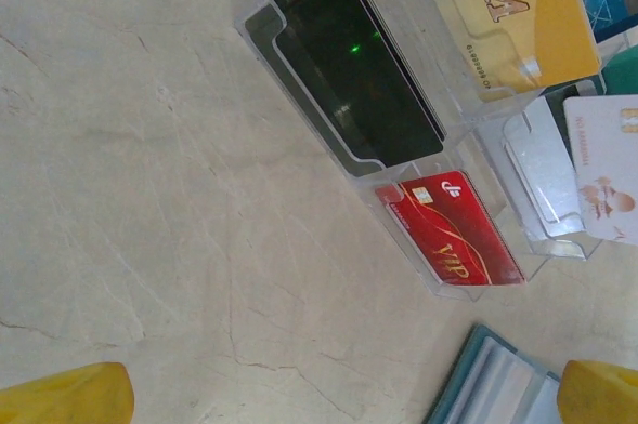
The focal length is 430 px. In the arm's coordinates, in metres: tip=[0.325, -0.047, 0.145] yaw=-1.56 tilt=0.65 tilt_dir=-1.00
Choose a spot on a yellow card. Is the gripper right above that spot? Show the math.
Yellow card: pixel (516, 16)
Going straight down, the gripper lands at: (195, 272)
Error right in the picture ≈ 0.110 m
Error up in the picture ≈ 0.108 m
Picture right, in the arm's axes = (cos(yaw), sin(yaw)) = (cos(-1.56), sin(-1.56)) = (0.011, -1.000)
Picture up, in the arm's axes = (-sin(yaw), cos(yaw)) = (1.000, 0.011)
Move = error right × picture right + error up × picture up = 0.110 × (0.011, -1.000) + 0.108 × (1.000, 0.011) = (0.109, -0.109) m
Target = tip + move = (0.325, -0.047) + (0.109, -0.109) = (0.434, -0.156) m
Distance to move = √(0.109² + (-0.109)²) = 0.154 m
Lined up (within 0.02 m)? 0.154 ≥ 0.02, so no
